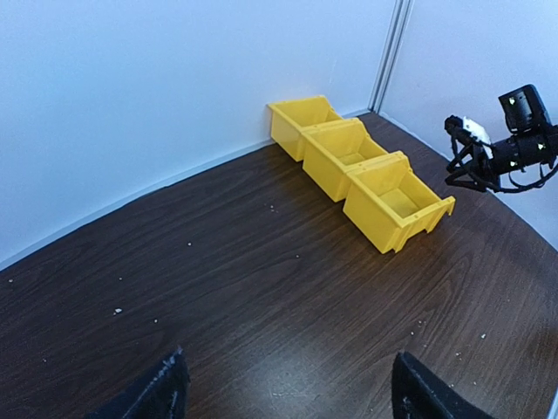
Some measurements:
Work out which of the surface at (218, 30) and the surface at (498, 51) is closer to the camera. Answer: The surface at (218, 30).
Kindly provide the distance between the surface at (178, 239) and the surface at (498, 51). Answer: 29.5 in.
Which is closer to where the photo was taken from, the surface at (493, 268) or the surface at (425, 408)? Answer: The surface at (425, 408).
